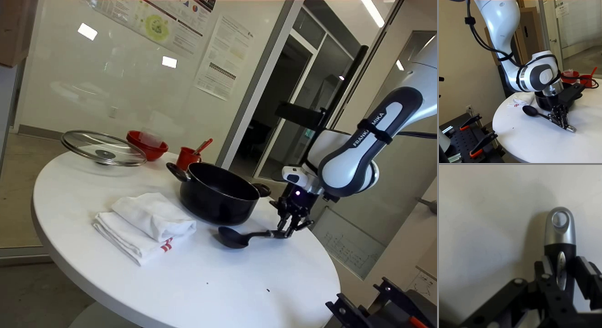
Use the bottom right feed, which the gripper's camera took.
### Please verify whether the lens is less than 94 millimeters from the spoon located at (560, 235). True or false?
false

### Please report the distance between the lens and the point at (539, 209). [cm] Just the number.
19.1

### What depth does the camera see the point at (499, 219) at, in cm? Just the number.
19.8

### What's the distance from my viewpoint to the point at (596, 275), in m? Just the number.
0.128

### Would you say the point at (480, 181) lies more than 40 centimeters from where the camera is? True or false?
false

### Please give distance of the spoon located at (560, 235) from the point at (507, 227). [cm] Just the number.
6.1

